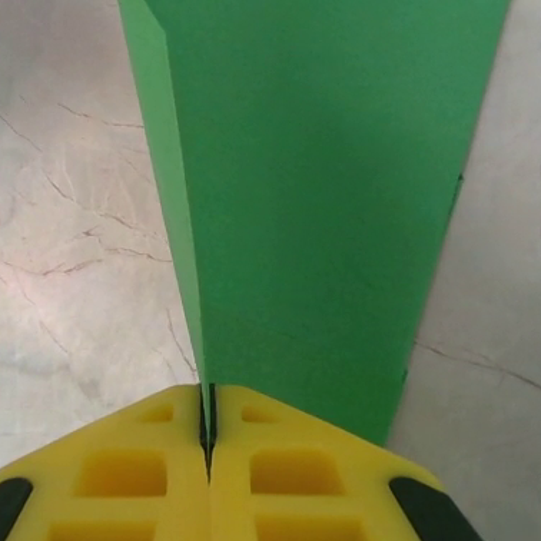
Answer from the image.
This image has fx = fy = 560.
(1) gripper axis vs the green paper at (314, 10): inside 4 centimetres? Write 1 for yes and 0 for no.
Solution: 0
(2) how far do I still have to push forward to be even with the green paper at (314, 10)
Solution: 6.9 centimetres
